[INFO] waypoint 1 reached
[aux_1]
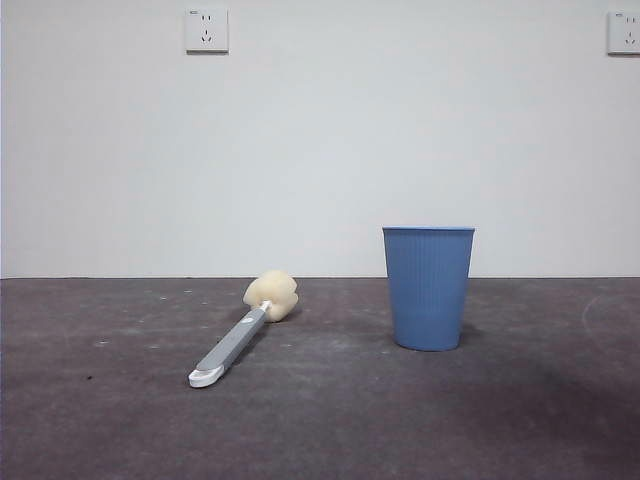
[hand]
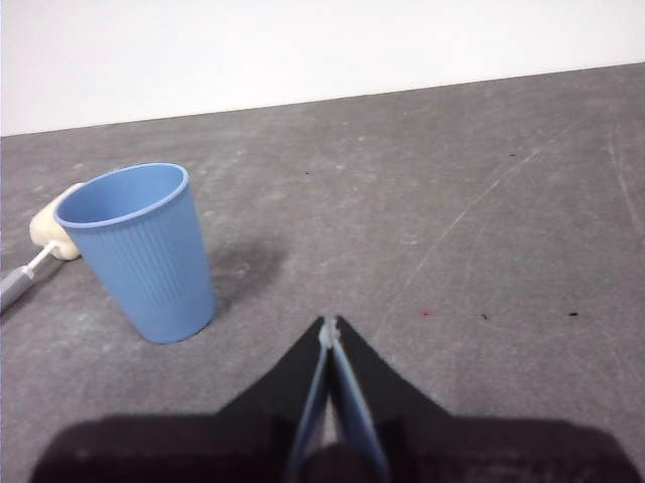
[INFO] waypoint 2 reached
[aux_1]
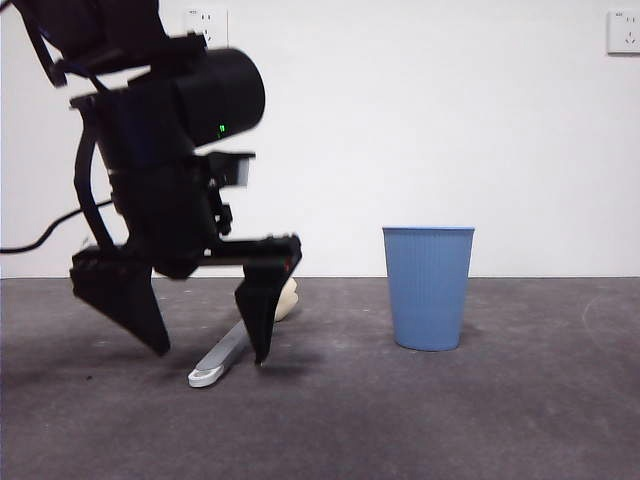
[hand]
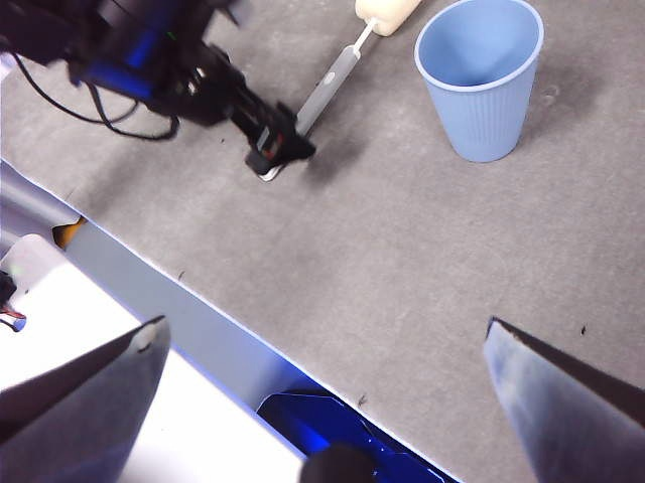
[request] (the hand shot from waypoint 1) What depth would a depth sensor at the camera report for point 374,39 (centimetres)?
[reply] 69 cm
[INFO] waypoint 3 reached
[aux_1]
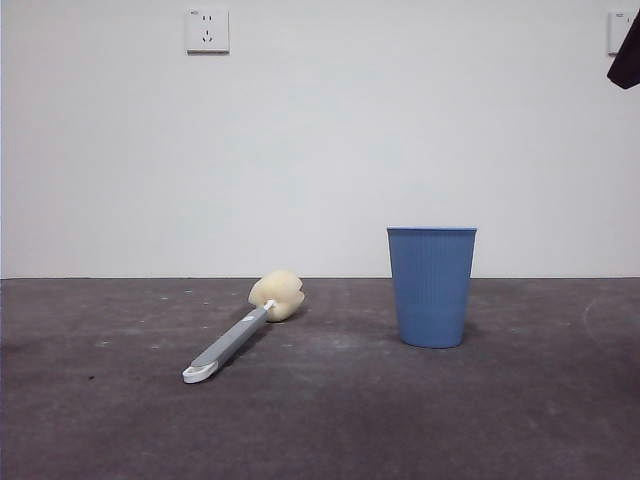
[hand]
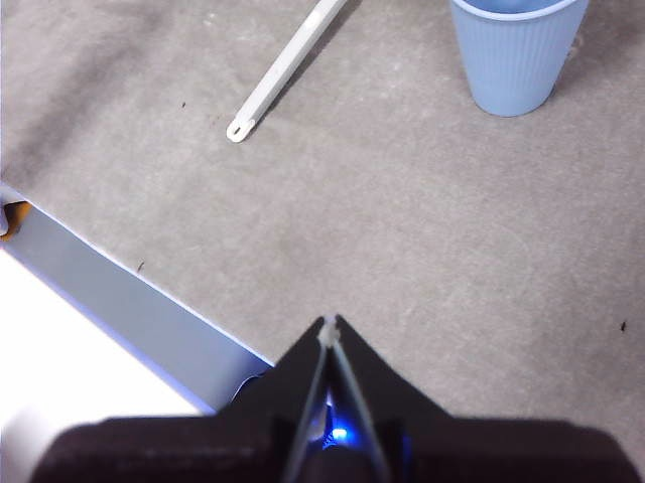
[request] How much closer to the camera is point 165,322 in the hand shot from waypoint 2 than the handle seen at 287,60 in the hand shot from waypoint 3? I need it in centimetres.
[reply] 26 cm
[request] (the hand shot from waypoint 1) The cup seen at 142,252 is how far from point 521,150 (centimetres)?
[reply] 39 cm
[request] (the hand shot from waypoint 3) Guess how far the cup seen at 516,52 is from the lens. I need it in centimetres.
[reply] 24 cm
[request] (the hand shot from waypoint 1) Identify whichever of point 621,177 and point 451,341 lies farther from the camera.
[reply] point 621,177
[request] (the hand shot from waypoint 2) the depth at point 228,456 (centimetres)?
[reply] 36 cm
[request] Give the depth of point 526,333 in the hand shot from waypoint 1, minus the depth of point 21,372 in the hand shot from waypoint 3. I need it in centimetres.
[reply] -11 cm
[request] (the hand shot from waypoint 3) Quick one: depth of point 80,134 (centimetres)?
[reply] 46 cm
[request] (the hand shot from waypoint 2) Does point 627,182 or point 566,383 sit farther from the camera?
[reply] point 627,182
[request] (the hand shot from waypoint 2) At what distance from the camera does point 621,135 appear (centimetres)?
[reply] 35 cm
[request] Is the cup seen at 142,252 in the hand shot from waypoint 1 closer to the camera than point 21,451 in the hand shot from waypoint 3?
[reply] yes
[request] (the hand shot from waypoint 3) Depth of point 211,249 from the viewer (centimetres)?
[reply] 37 cm
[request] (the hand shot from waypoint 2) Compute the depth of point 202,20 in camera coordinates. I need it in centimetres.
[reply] 31 cm
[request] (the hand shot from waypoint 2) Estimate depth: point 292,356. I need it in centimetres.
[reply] 38 cm
